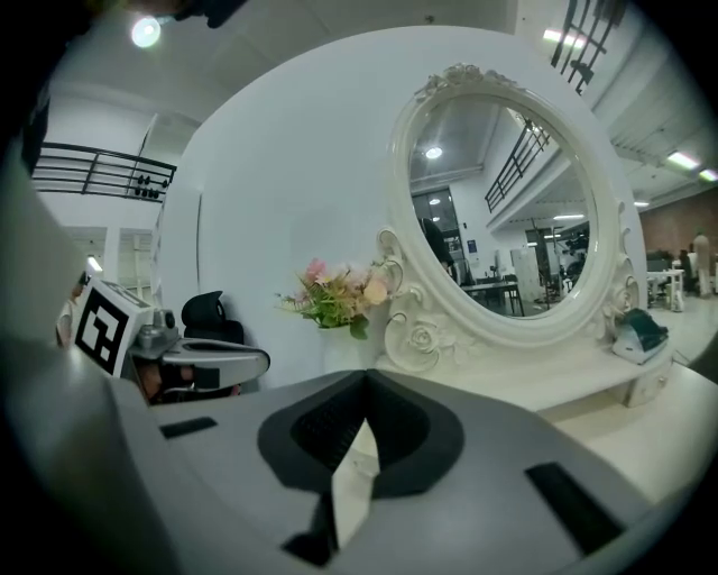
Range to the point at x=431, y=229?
33.0cm.
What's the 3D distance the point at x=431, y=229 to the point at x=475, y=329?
21.8cm.
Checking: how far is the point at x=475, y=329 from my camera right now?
28.2cm.
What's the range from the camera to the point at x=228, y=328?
60.3cm.
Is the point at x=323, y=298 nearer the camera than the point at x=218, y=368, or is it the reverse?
The point at x=218, y=368.
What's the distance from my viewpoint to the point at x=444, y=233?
32.7cm.
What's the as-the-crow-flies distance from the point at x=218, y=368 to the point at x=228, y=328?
67.5cm.
